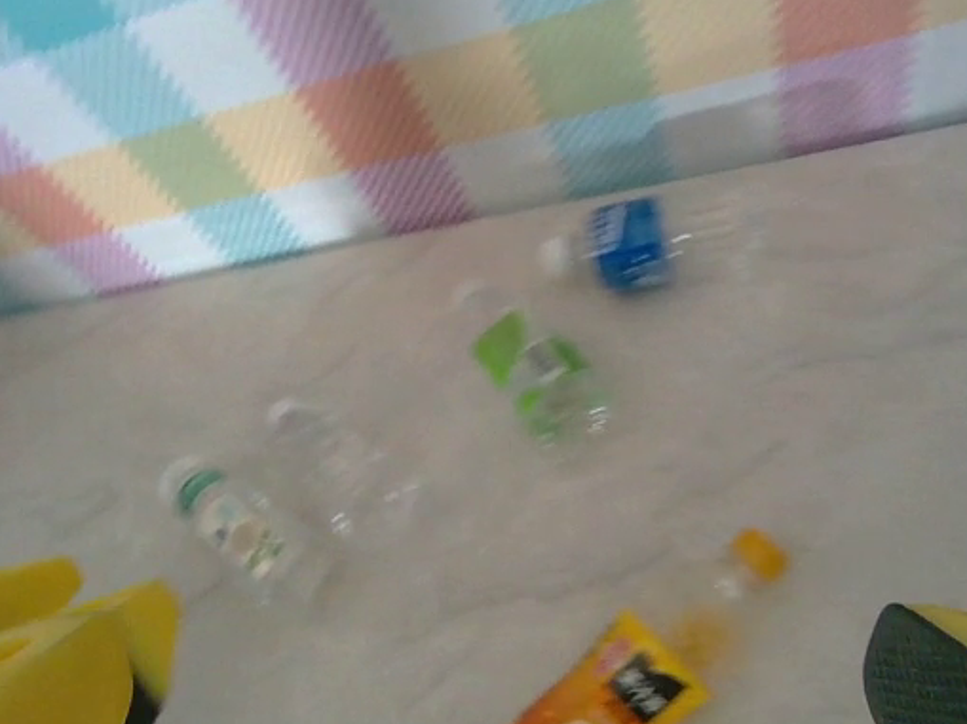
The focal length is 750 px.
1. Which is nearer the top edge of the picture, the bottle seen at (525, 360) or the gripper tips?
the bottle seen at (525, 360)
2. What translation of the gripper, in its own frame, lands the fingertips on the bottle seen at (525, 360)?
2.4 cm right; 14.5 cm down; 38.6 cm forward
